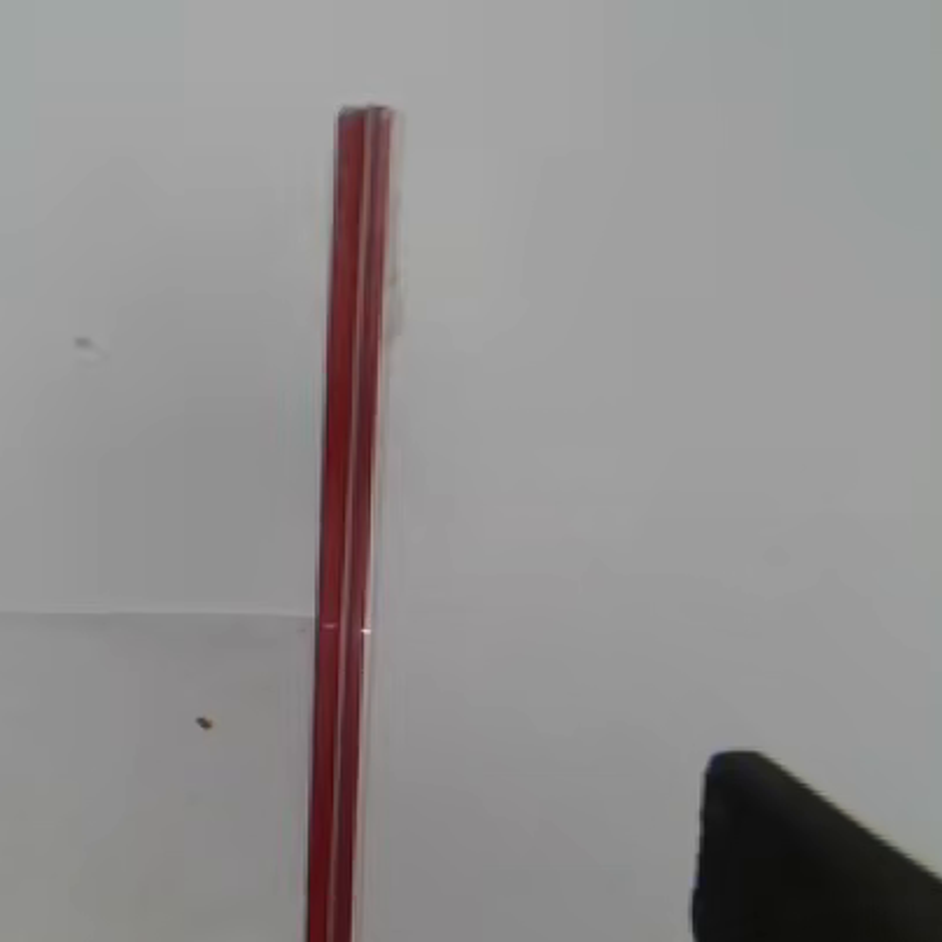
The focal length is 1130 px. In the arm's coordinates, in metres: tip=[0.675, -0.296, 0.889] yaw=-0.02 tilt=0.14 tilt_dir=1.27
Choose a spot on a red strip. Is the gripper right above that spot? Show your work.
Red strip: at (348, 581)
Going straight down, the gripper lands at: (311, 548)
Offset right in the picture ≈ 0.007 m
Offset up in the picture ≈ -0.008 m
Picture right, in the arm's axes = (cos(yaw), sin(yaw)) = (cos(-0.02), sin(-0.02)) = (1.000, -0.020)
Picture up, in the arm's axes = (-sin(yaw), cos(yaw)) = (0.020, 1.000)
Move = offset right × picture right + offset up × picture up = 0.007 × (1.000, -0.020) + (-0.008) × (0.020, 1.000) = (0.007, -0.008) m
Target = tip + move = (0.675, -0.296) + (0.007, -0.008) = (0.682, -0.304) m
Distance to move = √(0.007² + (-0.008)²) = 0.011 m
Lined up (within 0.02 m)? 0.011 < 0.02, so yes
